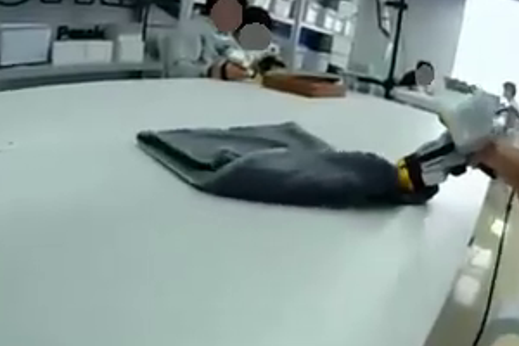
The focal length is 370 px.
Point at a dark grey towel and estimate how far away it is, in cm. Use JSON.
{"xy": [262, 163], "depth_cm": 44.3}
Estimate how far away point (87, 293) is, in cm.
23.6
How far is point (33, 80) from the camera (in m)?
2.04
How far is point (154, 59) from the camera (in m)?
2.55
